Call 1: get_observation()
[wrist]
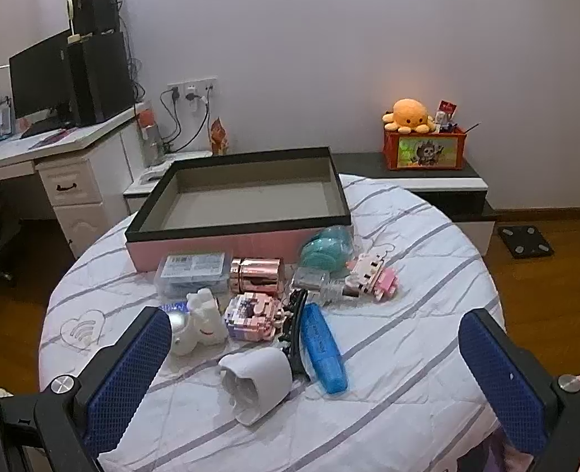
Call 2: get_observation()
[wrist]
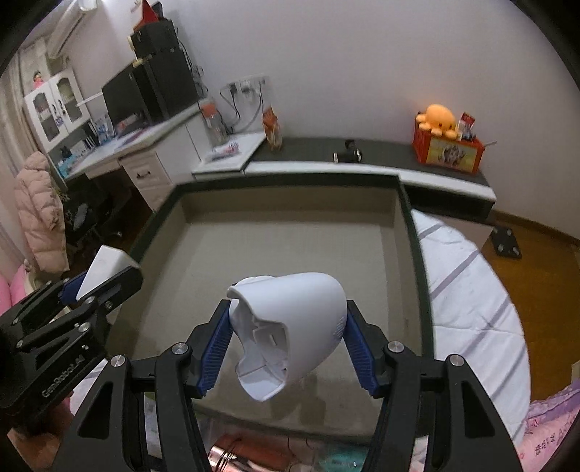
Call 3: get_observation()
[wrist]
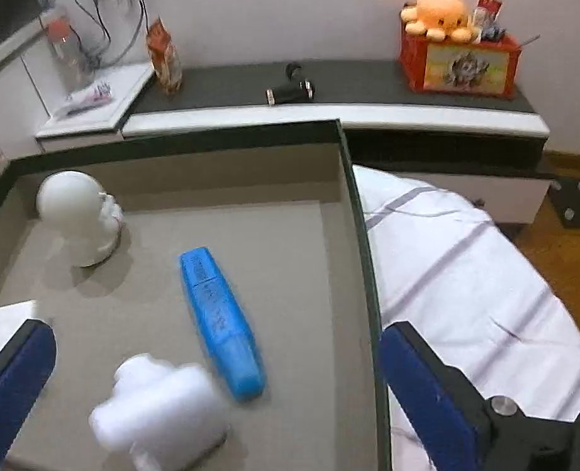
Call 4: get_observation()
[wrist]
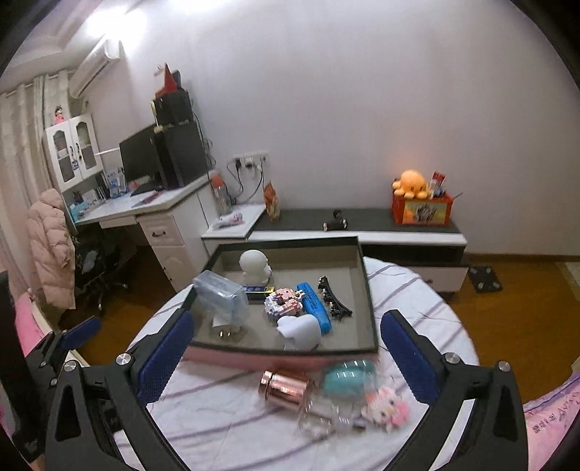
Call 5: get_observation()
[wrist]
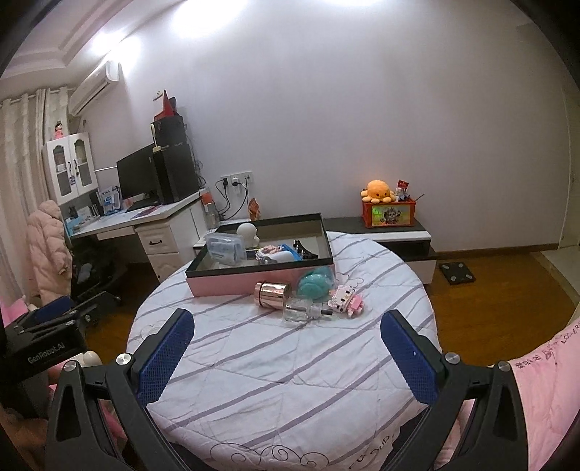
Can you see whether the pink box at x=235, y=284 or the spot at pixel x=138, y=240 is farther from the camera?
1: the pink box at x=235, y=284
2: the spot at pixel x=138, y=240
2
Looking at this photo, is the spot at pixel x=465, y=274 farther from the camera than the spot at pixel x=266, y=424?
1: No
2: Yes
2
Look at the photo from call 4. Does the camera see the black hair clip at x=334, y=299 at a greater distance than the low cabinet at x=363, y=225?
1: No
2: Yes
1
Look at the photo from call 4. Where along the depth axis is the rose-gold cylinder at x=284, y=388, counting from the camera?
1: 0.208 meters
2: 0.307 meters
1
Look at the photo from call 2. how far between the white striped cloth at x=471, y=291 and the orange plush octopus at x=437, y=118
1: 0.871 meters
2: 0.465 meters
1
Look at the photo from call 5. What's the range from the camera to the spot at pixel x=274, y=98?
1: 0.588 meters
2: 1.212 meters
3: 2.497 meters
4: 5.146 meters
2
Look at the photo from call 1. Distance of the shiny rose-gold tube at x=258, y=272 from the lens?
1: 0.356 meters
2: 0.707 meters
1
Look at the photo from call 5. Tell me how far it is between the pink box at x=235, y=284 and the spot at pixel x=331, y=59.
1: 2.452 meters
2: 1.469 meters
2
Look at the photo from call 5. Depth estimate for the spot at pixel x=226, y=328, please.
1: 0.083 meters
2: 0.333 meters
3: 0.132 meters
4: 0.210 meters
2
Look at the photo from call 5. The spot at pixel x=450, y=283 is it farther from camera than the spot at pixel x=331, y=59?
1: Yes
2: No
1
